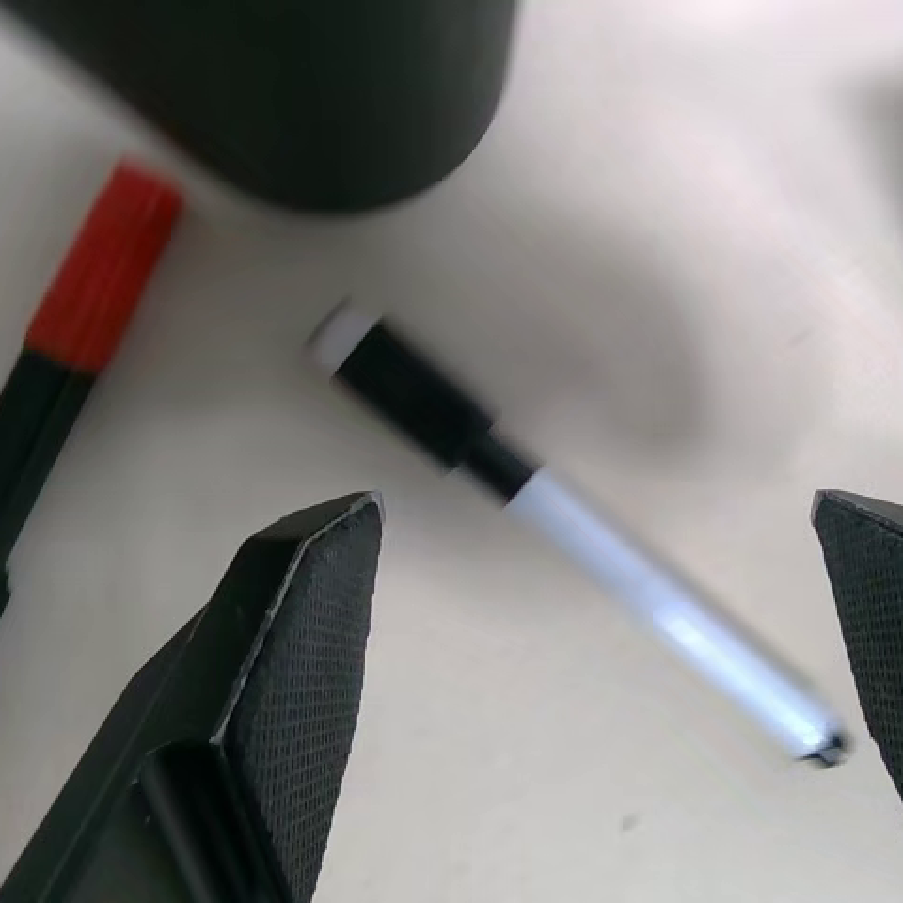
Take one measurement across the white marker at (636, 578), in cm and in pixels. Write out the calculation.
True span ≈ 11.7 cm
Edge pixels: (323, 320), (847, 751)
Apparent span = √((847 - 323)² + (751 - 320)²) = 678 px
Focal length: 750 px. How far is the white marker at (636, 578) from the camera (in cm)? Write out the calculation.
Distance from the camera = focal length · true span / apparent span = 750 · 11.7 / 678 = 12.9 cm
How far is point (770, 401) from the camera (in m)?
0.131
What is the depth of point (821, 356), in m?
0.132
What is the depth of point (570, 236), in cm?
12.9
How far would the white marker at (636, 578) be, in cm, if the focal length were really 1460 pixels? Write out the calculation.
Distance from the camera = focal length · true span / apparent span = 1460 · 11.7 / 678 = 25.2 cm
